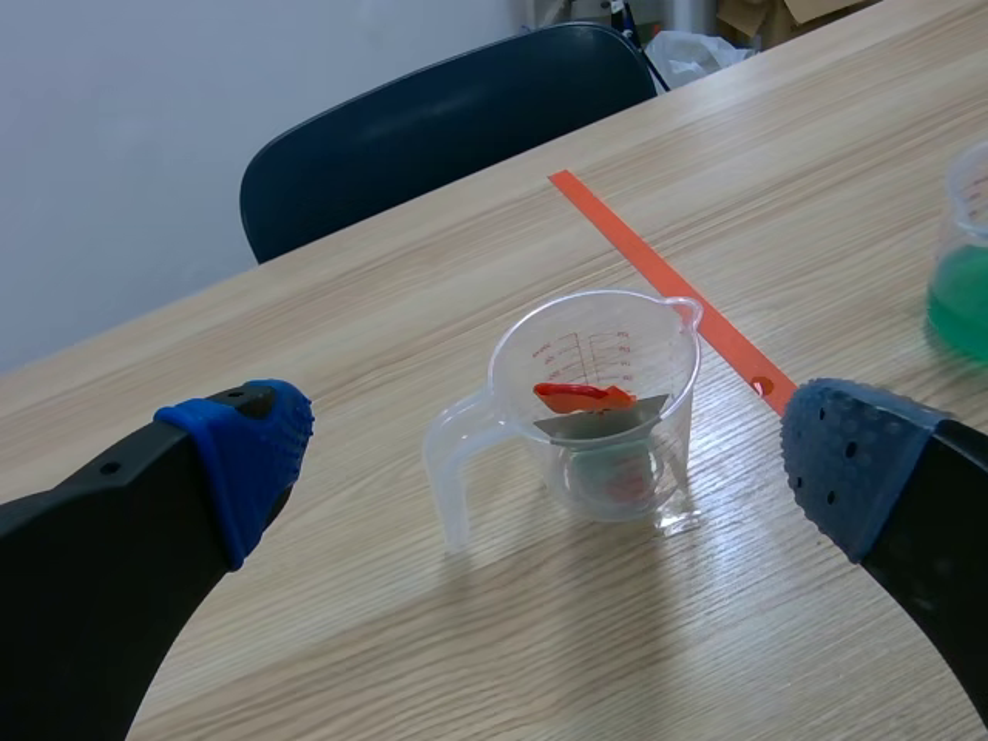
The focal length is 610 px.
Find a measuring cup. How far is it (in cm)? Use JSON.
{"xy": [612, 463], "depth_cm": 25.3}
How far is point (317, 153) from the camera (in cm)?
60.2
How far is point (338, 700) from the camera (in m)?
0.28
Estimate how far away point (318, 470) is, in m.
0.38
